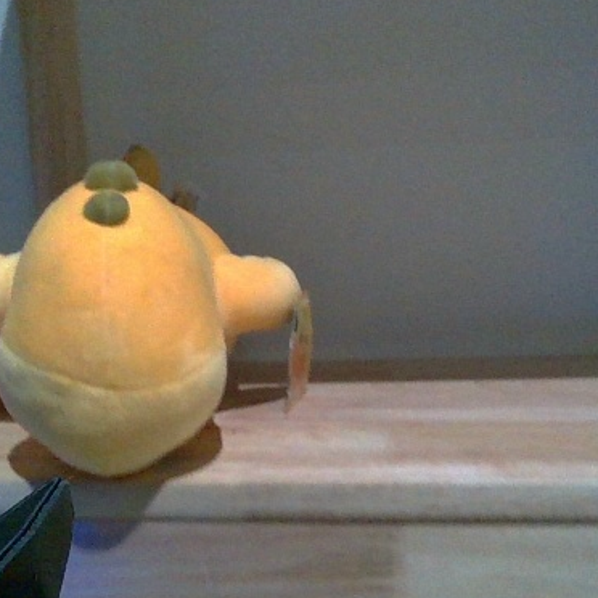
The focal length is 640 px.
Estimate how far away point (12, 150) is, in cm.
49.0
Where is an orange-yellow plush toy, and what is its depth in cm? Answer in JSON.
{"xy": [116, 328], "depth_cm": 24.1}
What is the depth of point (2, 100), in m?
0.483
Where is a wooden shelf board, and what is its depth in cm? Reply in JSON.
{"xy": [450, 436], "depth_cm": 31.5}
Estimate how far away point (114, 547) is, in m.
0.278
